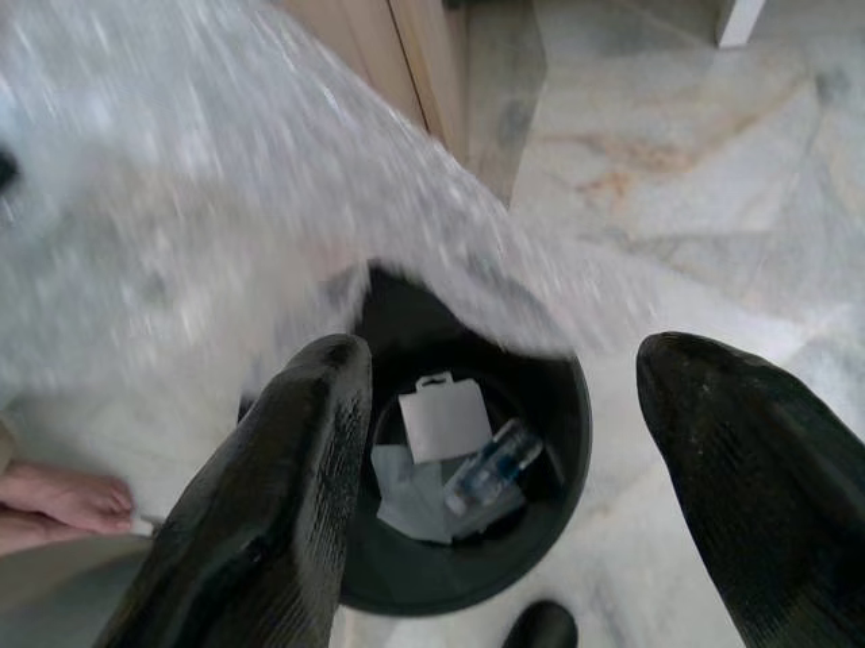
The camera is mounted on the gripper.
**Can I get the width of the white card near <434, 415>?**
approximately 4.0 inches

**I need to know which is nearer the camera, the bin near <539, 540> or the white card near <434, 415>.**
the bin

